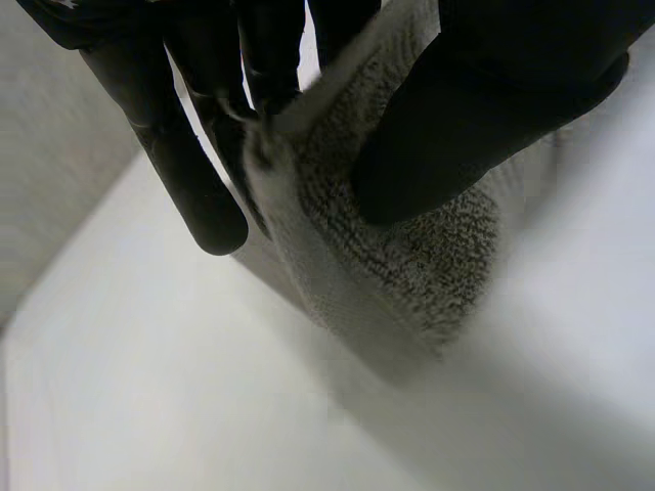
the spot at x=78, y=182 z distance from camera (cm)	61
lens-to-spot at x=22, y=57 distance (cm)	52
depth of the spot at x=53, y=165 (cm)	58
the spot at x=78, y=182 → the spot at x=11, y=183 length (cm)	8
